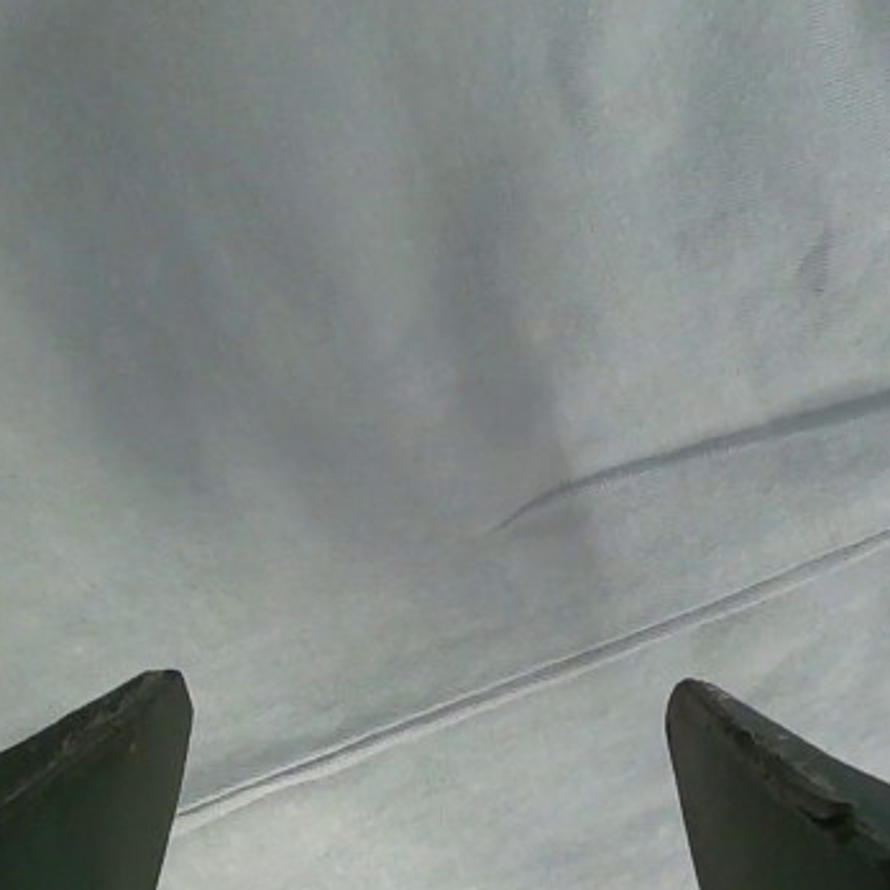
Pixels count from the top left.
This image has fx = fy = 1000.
**I want to know the distance between the gripper fingertips and the cloth located at (443, 354).
(1) 5.7 centimetres
(2) 2.8 centimetres
(3) 1.4 centimetres**
(1) 5.7 centimetres

